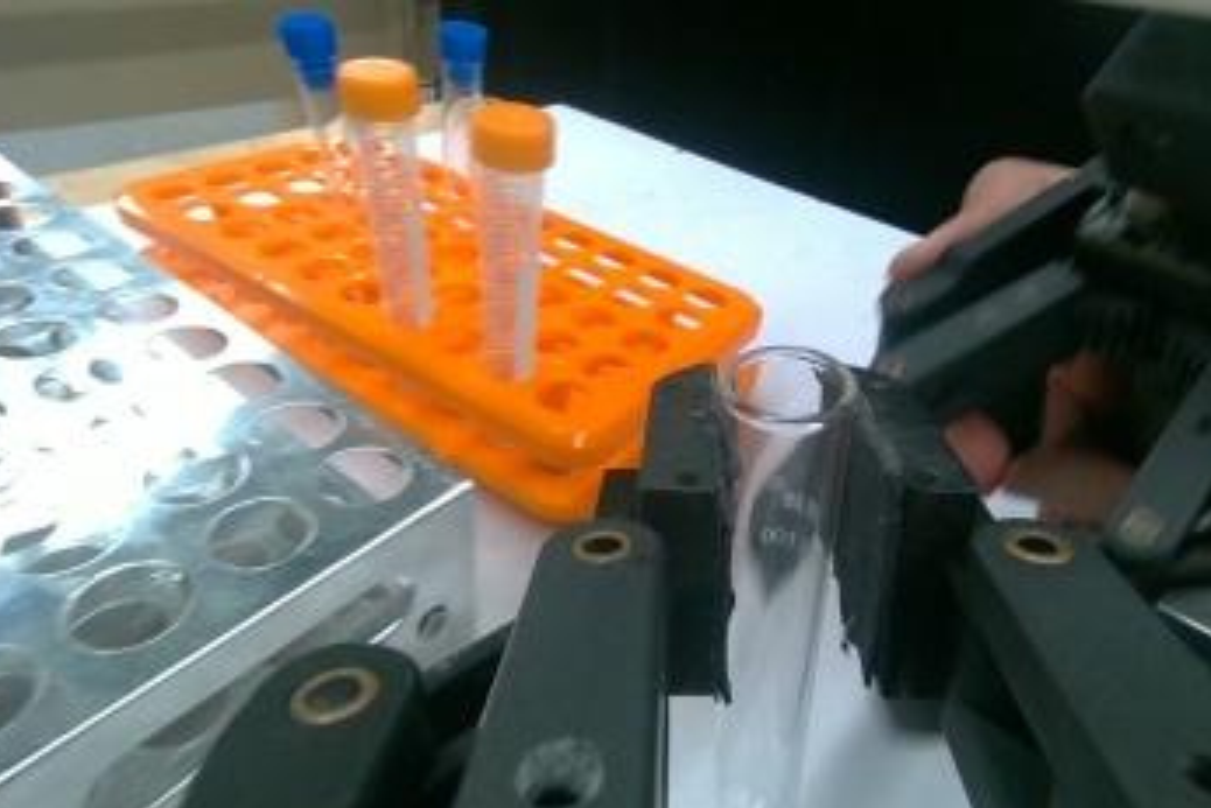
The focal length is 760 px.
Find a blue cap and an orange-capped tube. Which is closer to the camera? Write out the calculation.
Blue cap: at (306, 50), depth ≈ 24.0 cm
Orange-capped tube: at (512, 131), depth ≈ 18.9 cm
Depths: 18.9 < 24.0
Closer to the camera: orange-capped tube
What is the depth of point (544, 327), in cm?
26.9
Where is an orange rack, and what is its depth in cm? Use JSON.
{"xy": [260, 236], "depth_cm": 28.9}
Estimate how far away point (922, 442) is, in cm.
8.7
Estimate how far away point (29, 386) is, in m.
0.169
